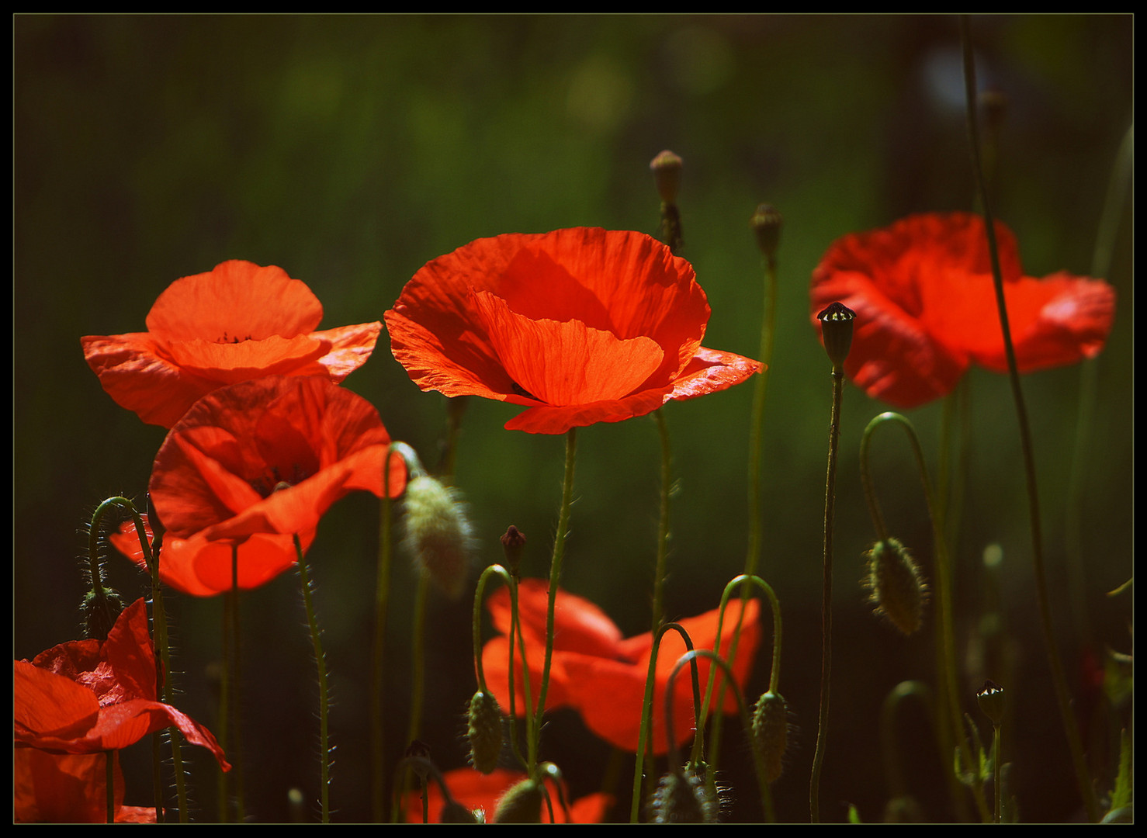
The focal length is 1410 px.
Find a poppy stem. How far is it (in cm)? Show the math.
Pixel: (1029, 451)
Opposite edges: (960, 21), (1092, 818)
Apparent span = sqrt((1092 - 960)**2 + (818 - 21)**2) = 808 px
Physical span ~ 16.0 cm
Distance from the camera = focal length * physical span / apparent span = 1410 * 16.0 / 808 = 27.9 cm
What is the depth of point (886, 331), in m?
0.374
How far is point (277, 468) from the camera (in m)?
0.301
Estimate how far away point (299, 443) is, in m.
0.298
